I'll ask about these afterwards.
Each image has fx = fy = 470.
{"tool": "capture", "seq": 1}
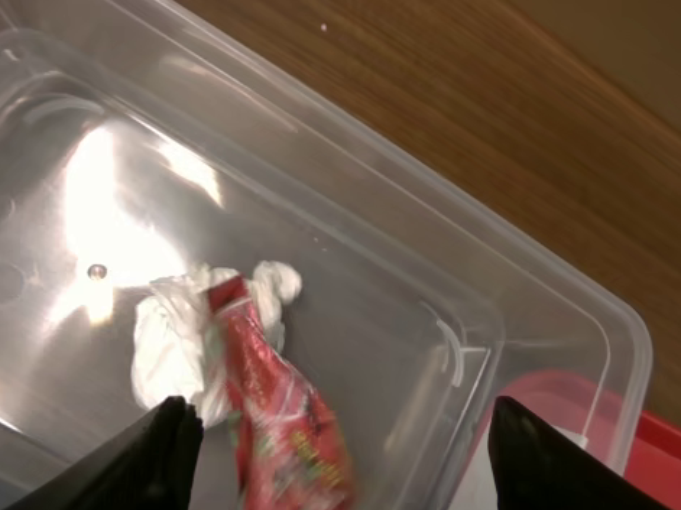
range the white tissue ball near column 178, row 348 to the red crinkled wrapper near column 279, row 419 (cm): 6
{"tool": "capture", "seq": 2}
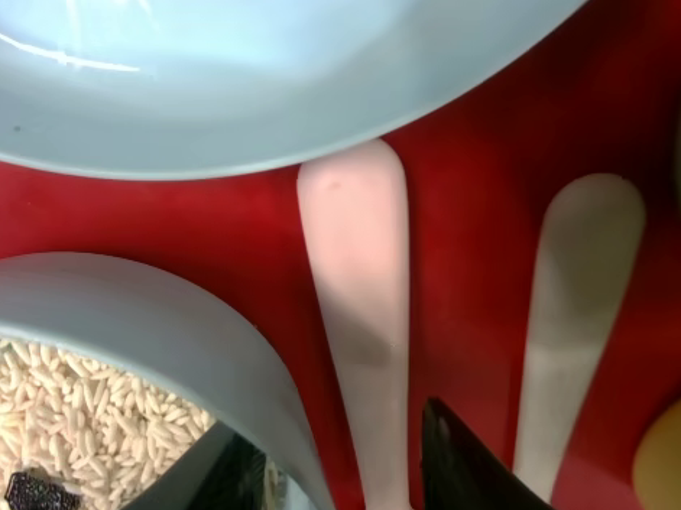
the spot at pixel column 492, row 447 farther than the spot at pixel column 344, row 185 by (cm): 4
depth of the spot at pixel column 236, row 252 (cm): 11
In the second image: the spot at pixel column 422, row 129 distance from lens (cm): 10
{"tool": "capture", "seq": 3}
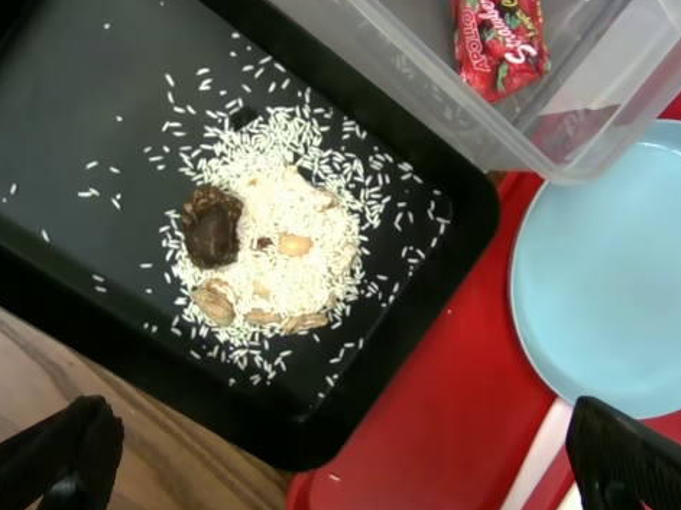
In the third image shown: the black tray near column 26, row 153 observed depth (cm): 24
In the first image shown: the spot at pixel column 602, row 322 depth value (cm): 18
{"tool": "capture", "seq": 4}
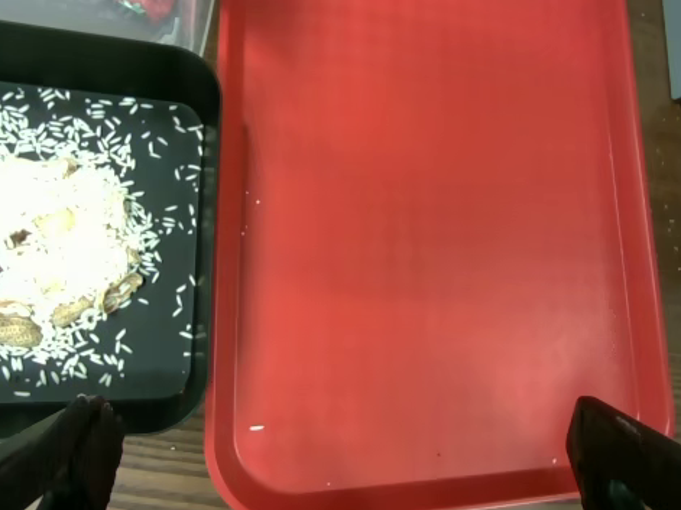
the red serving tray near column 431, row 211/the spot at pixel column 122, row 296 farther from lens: red serving tray near column 431, row 211
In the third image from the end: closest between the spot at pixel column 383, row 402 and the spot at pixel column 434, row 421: spot at pixel column 434, row 421
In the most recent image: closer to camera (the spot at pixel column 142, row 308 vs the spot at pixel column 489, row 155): spot at pixel column 142, row 308
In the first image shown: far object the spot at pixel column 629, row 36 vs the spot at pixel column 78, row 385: spot at pixel column 629, row 36
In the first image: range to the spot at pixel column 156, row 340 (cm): 22
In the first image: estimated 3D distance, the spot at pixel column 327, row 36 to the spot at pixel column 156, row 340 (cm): 21
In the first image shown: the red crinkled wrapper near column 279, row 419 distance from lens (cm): 20
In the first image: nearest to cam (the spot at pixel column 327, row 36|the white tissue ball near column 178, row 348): white tissue ball near column 178, row 348
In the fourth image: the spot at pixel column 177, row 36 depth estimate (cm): 27
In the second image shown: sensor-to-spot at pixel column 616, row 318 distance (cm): 12
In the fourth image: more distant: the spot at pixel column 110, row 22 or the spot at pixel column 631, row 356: spot at pixel column 631, row 356
